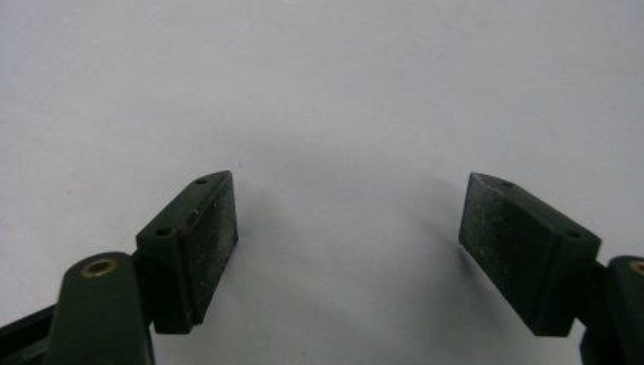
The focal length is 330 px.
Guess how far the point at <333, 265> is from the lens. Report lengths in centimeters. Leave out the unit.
12.1
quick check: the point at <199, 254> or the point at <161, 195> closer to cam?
point at <199, 254>
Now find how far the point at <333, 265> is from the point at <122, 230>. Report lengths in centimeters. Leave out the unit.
7.8
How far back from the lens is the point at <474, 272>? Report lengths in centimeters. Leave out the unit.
12.2
